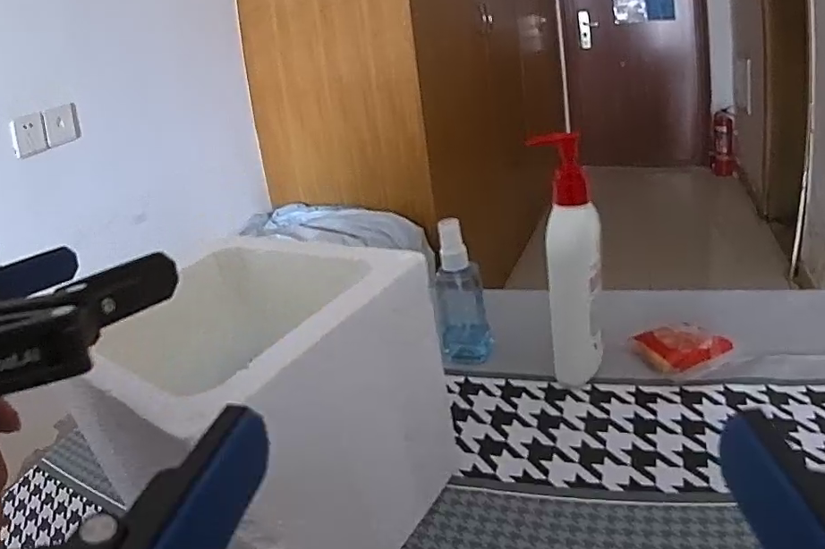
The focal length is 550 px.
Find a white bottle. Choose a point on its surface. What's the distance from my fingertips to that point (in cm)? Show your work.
Where the fingertips would meet: pixel (496, 406), depth ≈ 12.9 cm
White bottle: pixel (573, 229), depth ≈ 39.6 cm
Ahead = object depth - fingertip depth = 39.6 - 12.9 = 26.7 cm
Right of the fingertips ≈ 5.7 cm
Down from the fingertips ≈ -5.5 cm
Total distance = sqrt(ahead^2 + right^2 + down^2) = sqrt(26.7^2 + 5.7^2 + (-5.5)^2) = 27.9 cm
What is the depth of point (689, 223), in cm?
276.7
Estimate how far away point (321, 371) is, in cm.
23.1
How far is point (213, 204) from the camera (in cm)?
146.0
